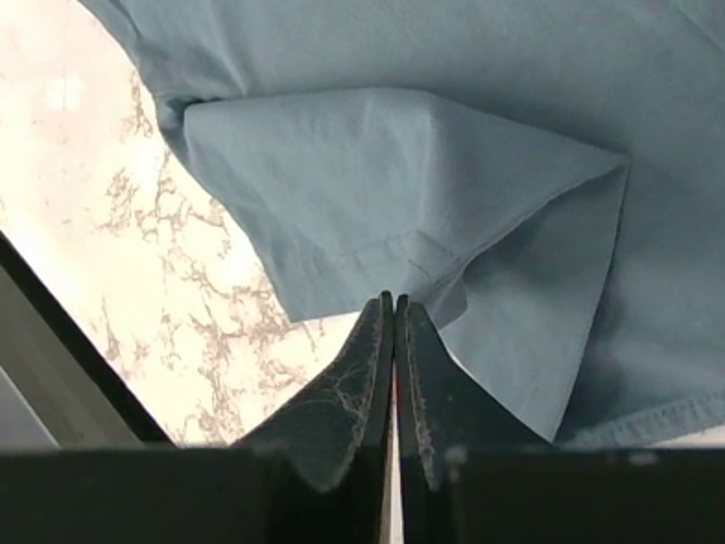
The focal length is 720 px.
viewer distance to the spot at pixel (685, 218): 186 mm
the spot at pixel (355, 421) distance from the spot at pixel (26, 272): 494 mm
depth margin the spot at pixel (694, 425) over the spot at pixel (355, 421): 118 mm
